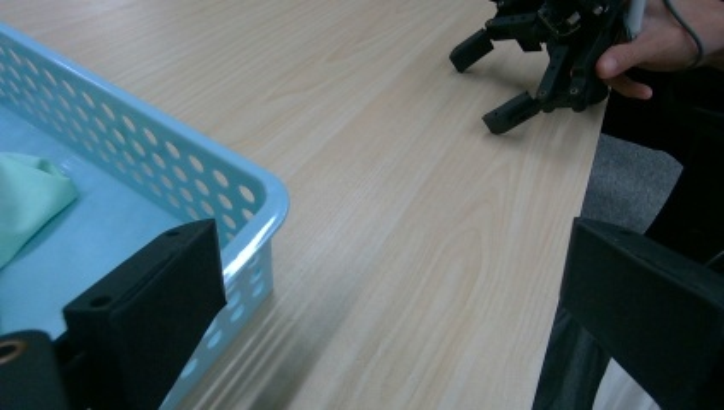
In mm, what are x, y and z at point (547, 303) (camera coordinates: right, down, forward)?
(113, 60, 223)

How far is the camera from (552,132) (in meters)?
0.329

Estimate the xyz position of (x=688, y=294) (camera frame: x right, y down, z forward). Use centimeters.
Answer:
(5.4, 1.5, 6.0)

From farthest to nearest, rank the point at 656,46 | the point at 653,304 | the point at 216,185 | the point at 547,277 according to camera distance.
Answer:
the point at 656,46, the point at 547,277, the point at 216,185, the point at 653,304

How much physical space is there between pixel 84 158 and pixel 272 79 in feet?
0.519

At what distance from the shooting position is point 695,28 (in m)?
0.273

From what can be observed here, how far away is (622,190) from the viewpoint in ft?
3.677

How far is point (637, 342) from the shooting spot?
7.0 cm

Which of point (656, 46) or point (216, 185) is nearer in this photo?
point (216, 185)

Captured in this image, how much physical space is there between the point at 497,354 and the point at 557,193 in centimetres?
14.3

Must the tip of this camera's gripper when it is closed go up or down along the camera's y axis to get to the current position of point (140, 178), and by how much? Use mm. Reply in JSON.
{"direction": "up", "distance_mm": 22}

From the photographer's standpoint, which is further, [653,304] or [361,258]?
[361,258]

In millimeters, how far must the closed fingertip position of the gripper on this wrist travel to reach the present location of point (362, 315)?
109

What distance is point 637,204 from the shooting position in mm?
1094

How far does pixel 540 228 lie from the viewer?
0.849ft

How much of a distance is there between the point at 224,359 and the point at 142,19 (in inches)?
14.06

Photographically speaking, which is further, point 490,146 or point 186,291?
point 490,146

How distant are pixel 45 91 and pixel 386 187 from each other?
0.215 m

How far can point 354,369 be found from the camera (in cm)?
18.7

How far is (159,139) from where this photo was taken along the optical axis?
17.5cm

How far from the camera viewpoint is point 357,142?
29.3 cm

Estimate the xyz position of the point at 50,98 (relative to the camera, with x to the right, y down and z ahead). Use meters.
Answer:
(-0.181, -0.062, 0.214)

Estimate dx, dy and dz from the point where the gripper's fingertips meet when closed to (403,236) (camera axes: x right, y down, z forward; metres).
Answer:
(0.018, 0.014, 0.129)

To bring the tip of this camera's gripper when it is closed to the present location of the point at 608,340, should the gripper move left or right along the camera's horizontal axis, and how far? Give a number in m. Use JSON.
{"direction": "right", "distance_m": 0.042}

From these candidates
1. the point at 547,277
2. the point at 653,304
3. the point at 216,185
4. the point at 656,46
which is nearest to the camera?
the point at 653,304

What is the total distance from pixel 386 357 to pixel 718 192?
0.402 metres

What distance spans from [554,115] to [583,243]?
307 millimetres
